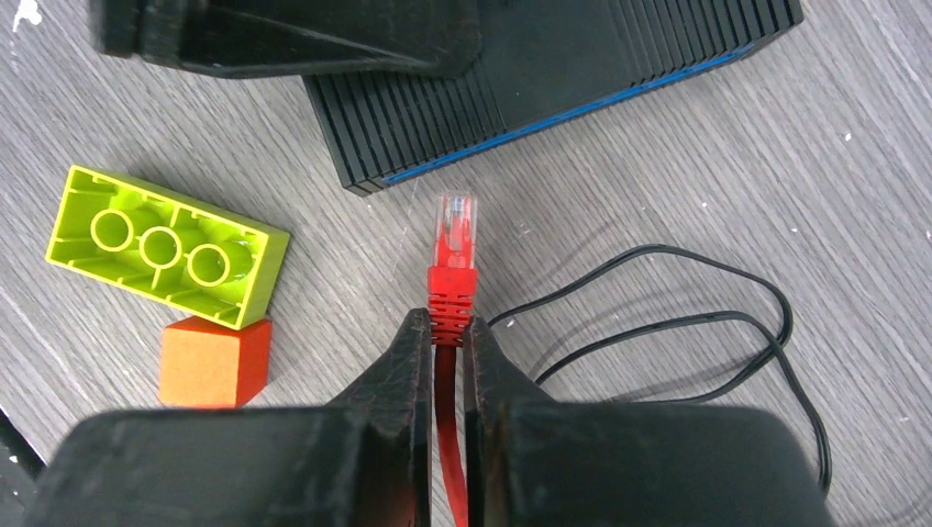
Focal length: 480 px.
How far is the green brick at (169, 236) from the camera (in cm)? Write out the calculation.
True size ≈ 3.4 cm
Edges: (147, 296), (184, 196)
Apparent size = √((184 - 147)² + (296 - 196)²) = 107 px
Distance = focal length · true size / apparent size = 480 · 3.4 / 107 = 15.3 cm
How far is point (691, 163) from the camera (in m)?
0.161
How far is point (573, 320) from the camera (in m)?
0.167
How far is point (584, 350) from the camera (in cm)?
16.7
